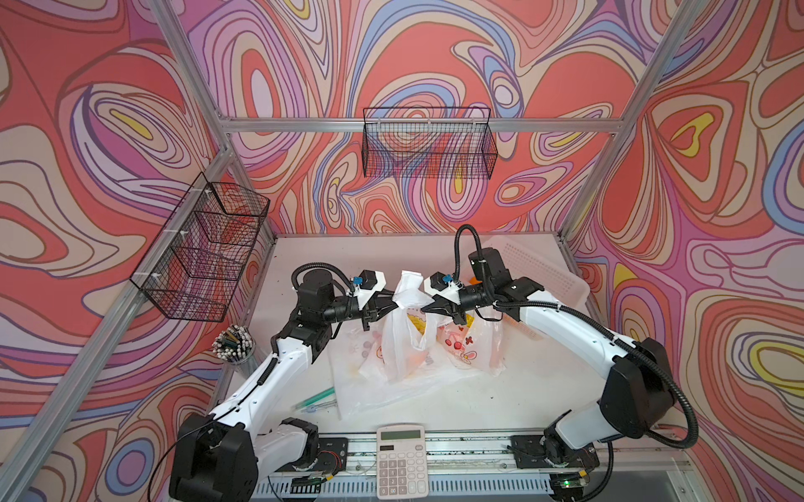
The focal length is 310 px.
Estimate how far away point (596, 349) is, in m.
0.47
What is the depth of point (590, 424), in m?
0.56
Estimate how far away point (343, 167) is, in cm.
104.2
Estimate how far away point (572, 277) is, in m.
0.97
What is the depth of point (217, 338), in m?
0.75
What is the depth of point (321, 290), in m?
0.59
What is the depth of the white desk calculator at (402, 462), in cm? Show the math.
Actual span ~ 11.9 cm
Edges: (376, 462), (427, 462)
Span in pixels = 427 - 376 = 51 px
Distance = focal length * actual span / span in pixels = 310 * 11.9 / 51 = 72.3 cm
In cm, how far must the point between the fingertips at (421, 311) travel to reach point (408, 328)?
5.3
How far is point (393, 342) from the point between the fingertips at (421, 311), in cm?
10.6
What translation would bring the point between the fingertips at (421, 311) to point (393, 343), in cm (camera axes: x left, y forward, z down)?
6.9, 0.0, 8.1
